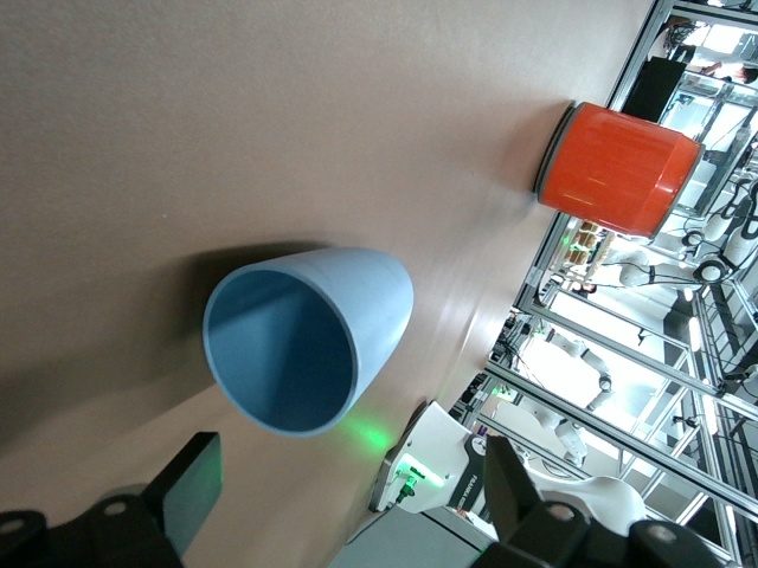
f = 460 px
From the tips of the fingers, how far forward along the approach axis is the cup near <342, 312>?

Roughly 0.025 m ahead of the tips.

